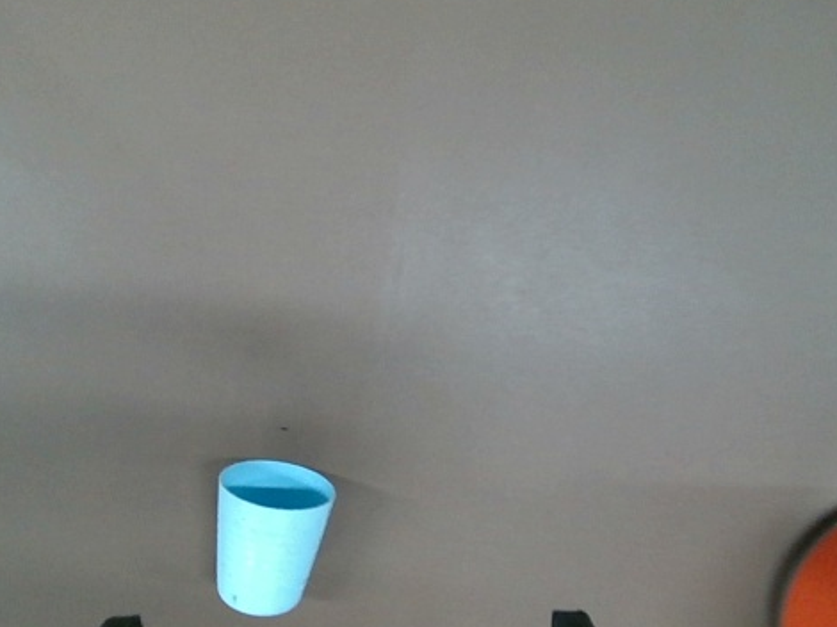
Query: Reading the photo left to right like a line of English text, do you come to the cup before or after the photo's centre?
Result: before
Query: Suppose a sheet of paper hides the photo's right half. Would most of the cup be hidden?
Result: no
